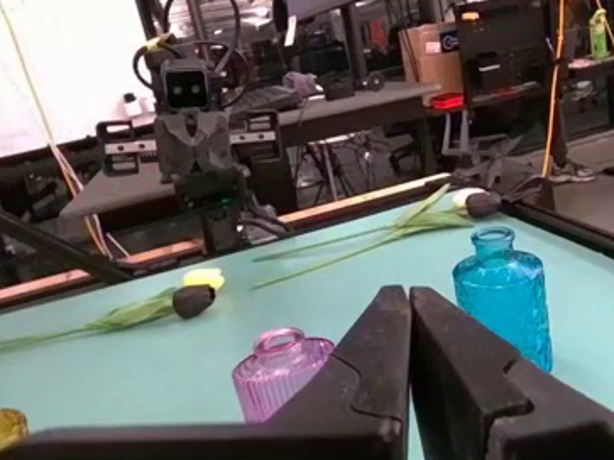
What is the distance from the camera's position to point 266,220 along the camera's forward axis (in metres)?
0.82

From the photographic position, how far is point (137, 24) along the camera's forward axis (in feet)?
10.15

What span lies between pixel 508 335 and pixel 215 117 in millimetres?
367

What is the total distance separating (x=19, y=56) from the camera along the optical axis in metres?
2.98

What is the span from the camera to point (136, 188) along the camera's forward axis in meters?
1.12

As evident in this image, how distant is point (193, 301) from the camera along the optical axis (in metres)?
0.62

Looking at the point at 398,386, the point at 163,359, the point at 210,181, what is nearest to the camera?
the point at 398,386

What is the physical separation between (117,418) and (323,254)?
316mm

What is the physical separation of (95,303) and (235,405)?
33.6 centimetres

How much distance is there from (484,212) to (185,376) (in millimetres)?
424

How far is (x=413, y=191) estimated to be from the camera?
0.85 metres

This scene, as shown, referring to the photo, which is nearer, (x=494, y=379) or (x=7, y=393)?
(x=494, y=379)

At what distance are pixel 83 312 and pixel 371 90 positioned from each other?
2.582 ft

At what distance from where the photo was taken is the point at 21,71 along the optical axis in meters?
3.02

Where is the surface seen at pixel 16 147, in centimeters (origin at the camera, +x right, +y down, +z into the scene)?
(-156.8, -44.8, 312.5)

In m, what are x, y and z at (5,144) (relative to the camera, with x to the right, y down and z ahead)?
(-1.612, -0.464, 3.108)

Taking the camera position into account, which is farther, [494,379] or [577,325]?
[577,325]

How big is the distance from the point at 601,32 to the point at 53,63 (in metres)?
2.98

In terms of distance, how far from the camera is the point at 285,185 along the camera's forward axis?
1120 millimetres

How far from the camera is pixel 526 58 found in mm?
2301

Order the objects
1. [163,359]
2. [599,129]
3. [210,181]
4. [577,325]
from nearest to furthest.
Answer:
[577,325] → [163,359] → [210,181] → [599,129]

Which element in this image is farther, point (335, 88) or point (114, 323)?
point (335, 88)

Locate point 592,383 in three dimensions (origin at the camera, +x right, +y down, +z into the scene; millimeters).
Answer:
(197, 106, 361)
